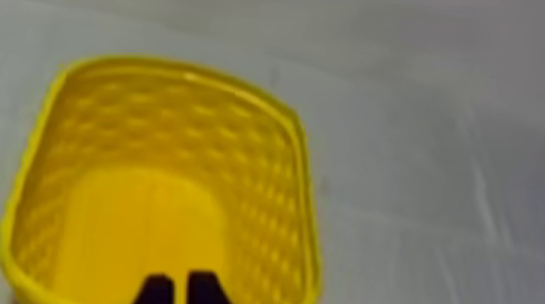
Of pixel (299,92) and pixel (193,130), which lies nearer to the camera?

pixel (193,130)

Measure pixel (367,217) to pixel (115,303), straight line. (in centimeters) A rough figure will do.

~24 cm

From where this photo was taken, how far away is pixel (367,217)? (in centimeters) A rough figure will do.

~53 cm

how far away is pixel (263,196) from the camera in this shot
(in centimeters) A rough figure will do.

~44 cm

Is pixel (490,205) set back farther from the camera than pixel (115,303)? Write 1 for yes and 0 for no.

1

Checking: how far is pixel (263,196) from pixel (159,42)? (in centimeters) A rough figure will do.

~25 cm

